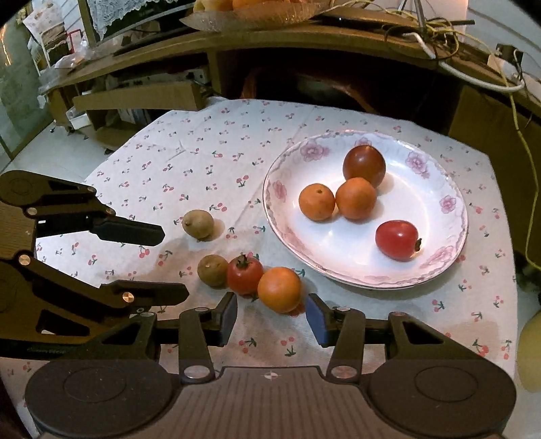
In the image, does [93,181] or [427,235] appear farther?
[93,181]

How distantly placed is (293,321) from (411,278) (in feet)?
0.286

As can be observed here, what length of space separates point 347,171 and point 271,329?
0.151m

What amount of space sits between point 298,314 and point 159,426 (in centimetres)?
14.6

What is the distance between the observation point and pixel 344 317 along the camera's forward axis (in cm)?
9.4

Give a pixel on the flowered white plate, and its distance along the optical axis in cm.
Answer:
[450,189], 18.5 cm

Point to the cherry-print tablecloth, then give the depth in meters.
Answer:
(189, 162), 0.296 meters

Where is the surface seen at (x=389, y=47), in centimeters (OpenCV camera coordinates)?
(14.8, -24.1, 22.2)

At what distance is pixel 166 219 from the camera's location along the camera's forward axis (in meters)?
0.244

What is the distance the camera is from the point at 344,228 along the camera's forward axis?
20.6cm

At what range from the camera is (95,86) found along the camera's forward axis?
531 millimetres

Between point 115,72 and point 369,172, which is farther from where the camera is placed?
point 115,72

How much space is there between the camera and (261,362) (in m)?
0.156

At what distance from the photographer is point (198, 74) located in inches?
15.19

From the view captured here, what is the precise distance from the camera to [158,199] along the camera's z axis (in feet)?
0.864

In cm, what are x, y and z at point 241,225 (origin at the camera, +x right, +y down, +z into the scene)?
(-2.9, -1.1, 22.9)

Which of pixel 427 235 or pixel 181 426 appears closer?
pixel 181 426

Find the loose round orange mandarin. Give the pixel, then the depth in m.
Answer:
[279,289], 0.159 m

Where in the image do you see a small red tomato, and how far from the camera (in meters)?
(244, 274), 0.171 meters

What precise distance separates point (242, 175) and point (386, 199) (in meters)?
0.154

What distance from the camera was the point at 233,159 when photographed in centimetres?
28.9
